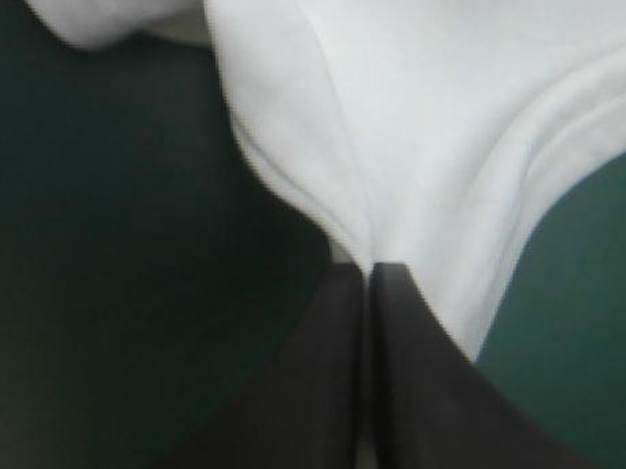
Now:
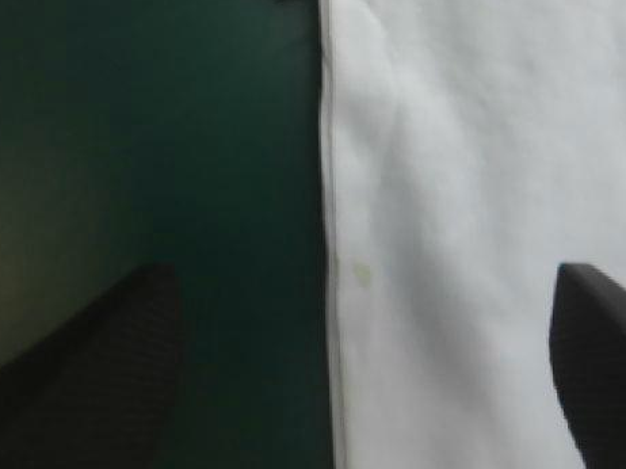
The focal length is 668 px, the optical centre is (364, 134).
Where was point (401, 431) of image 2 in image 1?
out of view
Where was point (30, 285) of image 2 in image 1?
out of view
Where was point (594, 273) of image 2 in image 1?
on the gripper
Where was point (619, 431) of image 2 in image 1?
on the gripper
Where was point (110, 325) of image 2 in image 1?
on the gripper
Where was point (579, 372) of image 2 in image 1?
on the gripper
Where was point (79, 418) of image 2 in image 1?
on the gripper
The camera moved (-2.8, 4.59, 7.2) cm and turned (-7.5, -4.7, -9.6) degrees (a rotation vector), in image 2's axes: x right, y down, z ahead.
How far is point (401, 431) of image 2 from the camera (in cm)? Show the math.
In image 1: out of view, so can't triangulate
Depth ≈ 16.6 cm
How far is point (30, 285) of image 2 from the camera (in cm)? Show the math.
In image 1: out of view, so can't triangulate
Depth ≈ 15.5 cm
